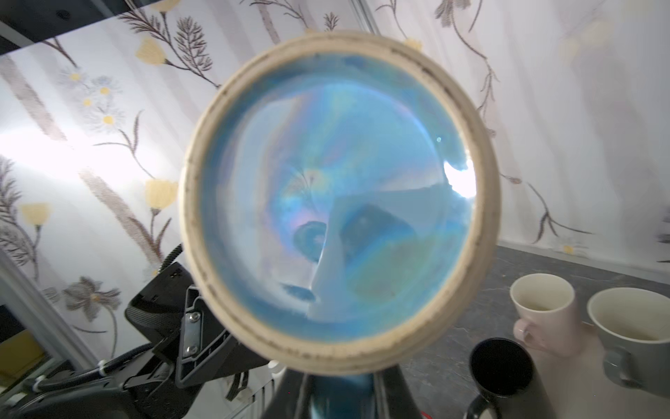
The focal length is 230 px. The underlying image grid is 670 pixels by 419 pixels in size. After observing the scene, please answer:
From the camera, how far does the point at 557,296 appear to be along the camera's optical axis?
384 mm

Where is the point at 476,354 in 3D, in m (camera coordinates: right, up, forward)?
(0.204, -0.212, 0.355)

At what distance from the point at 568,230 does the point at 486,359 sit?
378mm

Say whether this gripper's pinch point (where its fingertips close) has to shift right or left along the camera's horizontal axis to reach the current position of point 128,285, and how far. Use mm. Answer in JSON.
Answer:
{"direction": "left", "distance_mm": 530}

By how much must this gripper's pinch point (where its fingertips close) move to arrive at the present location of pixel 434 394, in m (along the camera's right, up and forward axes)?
(0.174, -0.279, 0.340)

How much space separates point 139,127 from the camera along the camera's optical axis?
0.575 m

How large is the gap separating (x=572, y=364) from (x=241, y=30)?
94.2 centimetres

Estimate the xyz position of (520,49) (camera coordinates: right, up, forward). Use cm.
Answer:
(34.3, 27.5, 45.0)

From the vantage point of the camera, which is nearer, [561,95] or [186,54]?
[561,95]

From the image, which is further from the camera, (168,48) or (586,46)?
(168,48)

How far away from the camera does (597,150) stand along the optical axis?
0.425m

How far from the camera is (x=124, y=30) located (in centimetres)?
55.9

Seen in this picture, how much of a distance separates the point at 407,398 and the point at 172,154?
712mm

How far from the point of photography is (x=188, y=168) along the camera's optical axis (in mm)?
73

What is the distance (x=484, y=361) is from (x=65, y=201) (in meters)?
0.901

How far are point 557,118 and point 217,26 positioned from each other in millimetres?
801

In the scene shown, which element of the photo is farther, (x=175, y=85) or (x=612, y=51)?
(x=175, y=85)

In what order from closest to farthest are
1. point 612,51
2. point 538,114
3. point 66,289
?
point 612,51 → point 538,114 → point 66,289

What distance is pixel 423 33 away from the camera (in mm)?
602

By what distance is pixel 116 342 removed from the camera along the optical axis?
587mm

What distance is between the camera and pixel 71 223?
1.801 feet

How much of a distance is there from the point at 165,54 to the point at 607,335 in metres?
0.953

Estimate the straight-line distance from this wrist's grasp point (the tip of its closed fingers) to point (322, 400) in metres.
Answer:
0.025

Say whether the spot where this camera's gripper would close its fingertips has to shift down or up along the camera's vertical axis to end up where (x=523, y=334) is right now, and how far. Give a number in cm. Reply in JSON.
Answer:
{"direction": "down", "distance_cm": 13.4}

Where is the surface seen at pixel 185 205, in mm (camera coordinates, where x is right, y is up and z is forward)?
(-47, 0, 72)

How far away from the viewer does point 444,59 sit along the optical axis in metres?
0.582

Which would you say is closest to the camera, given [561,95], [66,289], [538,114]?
[561,95]
